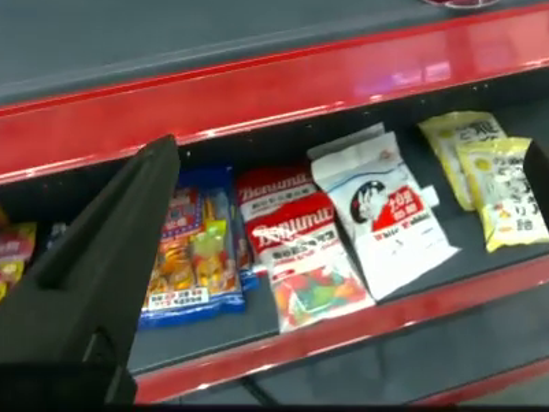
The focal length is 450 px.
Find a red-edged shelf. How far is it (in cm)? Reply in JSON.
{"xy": [293, 70], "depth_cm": 25.7}
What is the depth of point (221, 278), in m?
0.592
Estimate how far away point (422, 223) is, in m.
0.633
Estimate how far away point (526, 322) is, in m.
0.977
